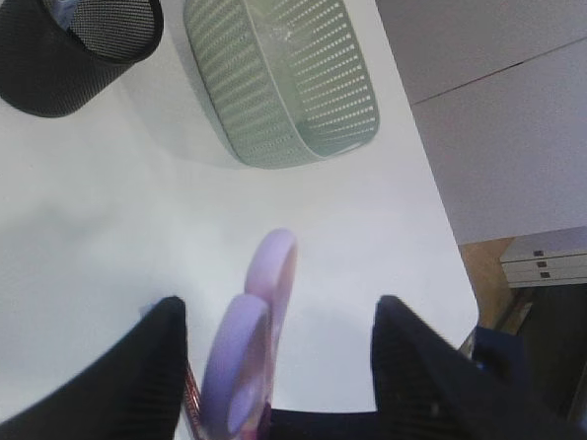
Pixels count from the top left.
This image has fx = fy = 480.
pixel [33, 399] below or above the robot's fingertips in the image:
Below.
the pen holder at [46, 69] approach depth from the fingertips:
0.21 m.
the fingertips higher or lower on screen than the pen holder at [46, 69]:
Lower.
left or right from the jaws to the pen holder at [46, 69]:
Left.
